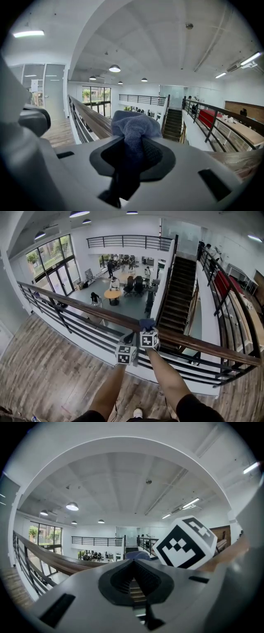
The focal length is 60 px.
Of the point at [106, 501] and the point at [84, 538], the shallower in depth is the point at [106, 501].
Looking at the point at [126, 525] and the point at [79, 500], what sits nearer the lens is the point at [79, 500].
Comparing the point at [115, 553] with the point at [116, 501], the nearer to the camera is the point at [116, 501].
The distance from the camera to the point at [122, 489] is 3.32 m.
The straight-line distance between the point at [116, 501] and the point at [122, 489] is 1.40 m.
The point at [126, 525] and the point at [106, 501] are 3.18 m apart.
